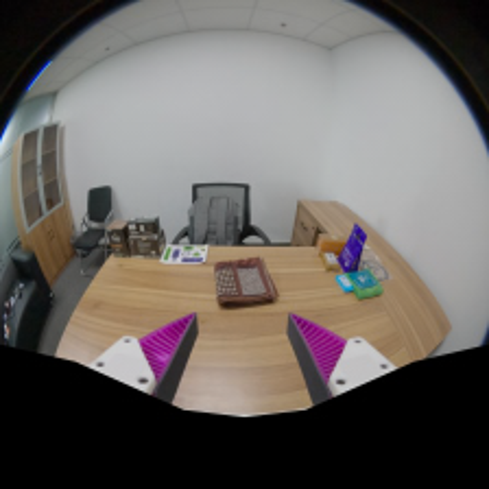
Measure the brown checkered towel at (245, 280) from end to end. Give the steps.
True size ≈ 17.1 cm
Endpoints: (217, 283), (270, 279)
Size in the image = √((270 − 217)² + (283 − 279)²) = 53 px
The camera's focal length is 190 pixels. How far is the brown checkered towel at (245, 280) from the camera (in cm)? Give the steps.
Depth = focal length × true size / size in the image = 190 × 17.1 / 53 = 61.3 cm
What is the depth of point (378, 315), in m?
0.520
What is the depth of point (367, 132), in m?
1.086
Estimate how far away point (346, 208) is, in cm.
147.5
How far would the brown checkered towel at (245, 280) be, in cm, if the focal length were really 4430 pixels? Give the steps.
Depth = focal length × true size / size in the image = 4430 × 17.1 / 53 = 1429.3 cm
